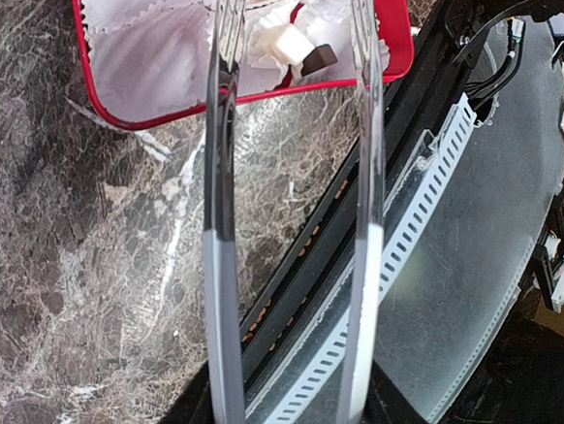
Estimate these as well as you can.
Q: Holding the camera still, in which sideways direction must the red box at pixel 391,11 be moved to be centred in the image?
A: right B: left
A: B
Q: the spot where the red box at pixel 391,11 is: what camera-relative move (left/right, up/down, forward/back) gets the chocolate at pixel 323,57 there?
A: left 45 millimetres / up 33 millimetres / back 10 millimetres B: right 45 millimetres / up 33 millimetres / back 10 millimetres C: right 45 millimetres / down 33 millimetres / back 10 millimetres D: left 45 millimetres / down 33 millimetres / back 10 millimetres
A: B
